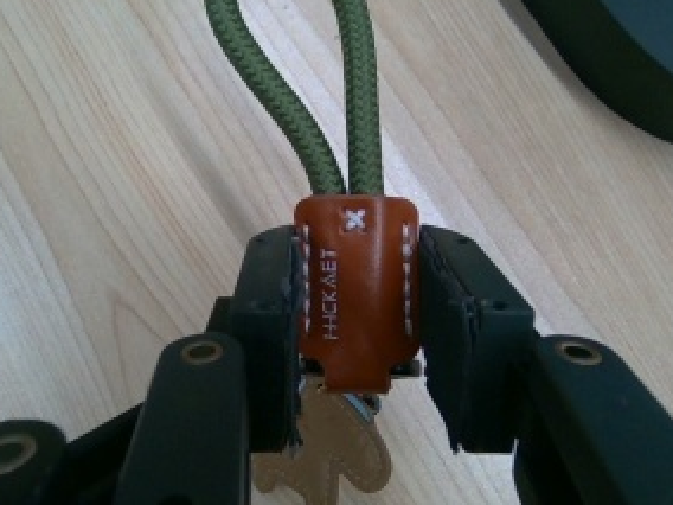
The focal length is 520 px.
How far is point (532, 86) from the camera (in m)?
0.189
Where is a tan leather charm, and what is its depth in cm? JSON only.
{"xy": [344, 449], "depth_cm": 16.1}
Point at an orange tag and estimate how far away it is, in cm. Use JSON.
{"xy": [359, 231], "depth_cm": 9.7}
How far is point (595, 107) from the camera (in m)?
0.188
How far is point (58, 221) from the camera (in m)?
0.178
